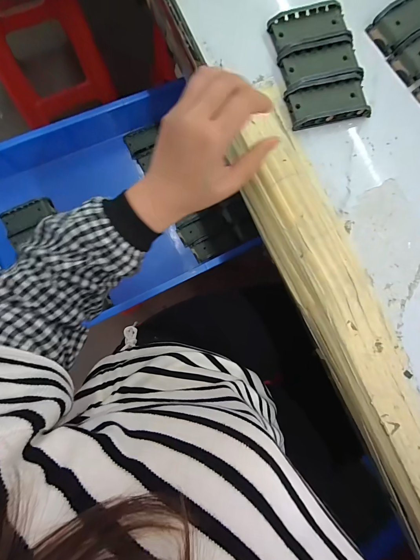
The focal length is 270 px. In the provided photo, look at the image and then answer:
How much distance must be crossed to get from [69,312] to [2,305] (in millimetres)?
56

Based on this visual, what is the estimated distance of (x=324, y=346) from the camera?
306 millimetres

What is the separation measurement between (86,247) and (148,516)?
0.207 meters

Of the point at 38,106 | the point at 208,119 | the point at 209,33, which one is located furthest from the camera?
the point at 38,106

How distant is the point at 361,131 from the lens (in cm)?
31.8

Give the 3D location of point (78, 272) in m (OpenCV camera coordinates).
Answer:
(-0.125, -0.007, 0.257)

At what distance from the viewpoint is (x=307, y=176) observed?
0.299 meters

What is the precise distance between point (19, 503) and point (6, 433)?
3.1cm

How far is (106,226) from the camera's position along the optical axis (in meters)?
0.251

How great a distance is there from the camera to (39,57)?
3.375 ft

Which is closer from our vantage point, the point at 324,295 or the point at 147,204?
the point at 147,204

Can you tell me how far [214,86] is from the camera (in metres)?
0.218

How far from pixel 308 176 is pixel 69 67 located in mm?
1311

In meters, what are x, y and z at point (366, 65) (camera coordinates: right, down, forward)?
(0.191, -0.262, 0.332)

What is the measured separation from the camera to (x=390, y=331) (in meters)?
0.296

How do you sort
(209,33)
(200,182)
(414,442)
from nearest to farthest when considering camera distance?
(200,182) → (414,442) → (209,33)

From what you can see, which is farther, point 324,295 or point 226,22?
point 226,22

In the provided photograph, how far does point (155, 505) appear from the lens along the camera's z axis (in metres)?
0.125

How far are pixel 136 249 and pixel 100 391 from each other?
17.5cm

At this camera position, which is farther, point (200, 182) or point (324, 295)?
point (324, 295)

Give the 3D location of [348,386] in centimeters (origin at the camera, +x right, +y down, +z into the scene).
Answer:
(15.3, 11.8, 30.0)

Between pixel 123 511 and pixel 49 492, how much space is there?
3.3 cm

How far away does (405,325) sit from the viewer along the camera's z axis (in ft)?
0.976
